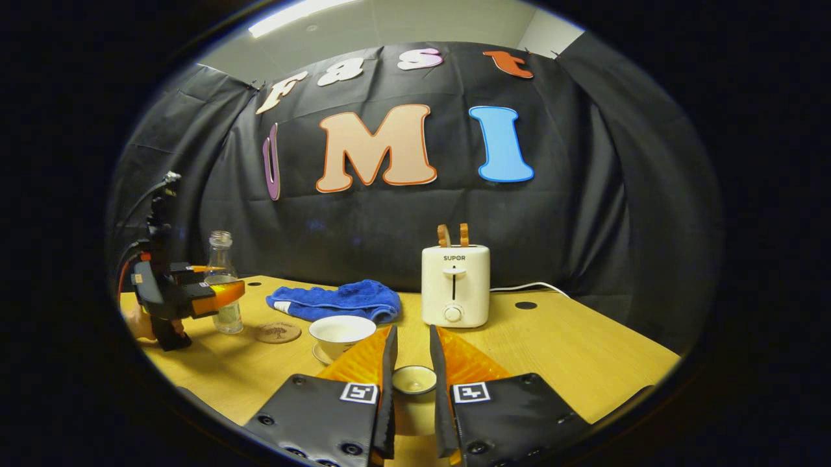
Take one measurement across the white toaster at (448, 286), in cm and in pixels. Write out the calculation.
Physical span ≈ 12.4 cm
Edge pixels: (421, 286), (489, 286)
Span in pixels = 489 - 421 = 68 px
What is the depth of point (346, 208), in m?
0.611
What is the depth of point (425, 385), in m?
0.082
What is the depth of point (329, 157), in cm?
58.7
